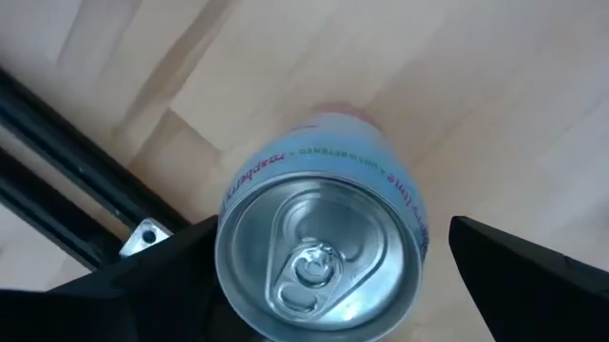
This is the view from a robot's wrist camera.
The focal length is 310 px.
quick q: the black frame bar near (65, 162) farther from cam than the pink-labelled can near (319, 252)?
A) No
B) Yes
B
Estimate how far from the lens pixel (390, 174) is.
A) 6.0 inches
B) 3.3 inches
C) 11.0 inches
B
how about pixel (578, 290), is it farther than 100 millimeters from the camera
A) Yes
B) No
B
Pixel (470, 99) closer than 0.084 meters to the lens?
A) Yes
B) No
B
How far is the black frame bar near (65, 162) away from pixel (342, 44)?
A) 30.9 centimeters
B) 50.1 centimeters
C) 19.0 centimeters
C
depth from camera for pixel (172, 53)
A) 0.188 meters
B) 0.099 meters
A
